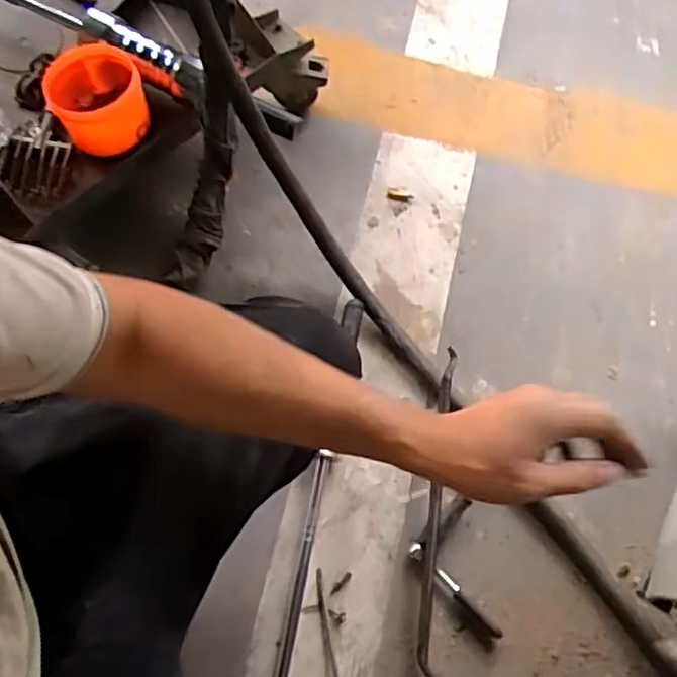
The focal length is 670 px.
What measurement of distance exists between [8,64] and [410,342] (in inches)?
23.89

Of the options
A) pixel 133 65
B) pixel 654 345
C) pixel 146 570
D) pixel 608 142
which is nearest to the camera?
pixel 146 570

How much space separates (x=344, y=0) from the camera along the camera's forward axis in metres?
1.041

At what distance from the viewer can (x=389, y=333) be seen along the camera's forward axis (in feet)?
2.941

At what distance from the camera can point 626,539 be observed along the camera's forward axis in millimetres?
843

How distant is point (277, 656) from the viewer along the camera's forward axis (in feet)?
2.538

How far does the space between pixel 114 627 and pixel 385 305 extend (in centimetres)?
54.3

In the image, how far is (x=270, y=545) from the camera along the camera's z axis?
0.807 metres

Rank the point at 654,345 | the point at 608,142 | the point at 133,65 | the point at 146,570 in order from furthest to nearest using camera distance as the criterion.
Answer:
the point at 608,142 → the point at 654,345 → the point at 133,65 → the point at 146,570

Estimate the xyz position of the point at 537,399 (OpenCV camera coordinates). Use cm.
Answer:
(13.1, 4.0, 44.2)

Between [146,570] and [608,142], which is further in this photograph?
[608,142]

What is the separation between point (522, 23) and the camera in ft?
3.567

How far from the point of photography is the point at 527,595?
2.710ft

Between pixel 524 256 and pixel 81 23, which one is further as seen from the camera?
pixel 524 256

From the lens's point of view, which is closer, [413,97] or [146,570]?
[146,570]

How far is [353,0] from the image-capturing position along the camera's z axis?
1.046 metres

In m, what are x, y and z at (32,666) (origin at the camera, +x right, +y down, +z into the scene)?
(-0.209, 0.224, 0.459)

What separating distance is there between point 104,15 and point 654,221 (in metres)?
0.799

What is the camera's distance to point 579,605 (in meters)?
0.825

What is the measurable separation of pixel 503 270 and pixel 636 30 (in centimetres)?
48.4

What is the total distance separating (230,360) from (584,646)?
63.7 centimetres

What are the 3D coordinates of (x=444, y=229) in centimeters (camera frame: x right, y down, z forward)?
(15.4, -15.8, 97.5)

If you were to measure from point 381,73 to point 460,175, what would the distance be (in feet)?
0.674
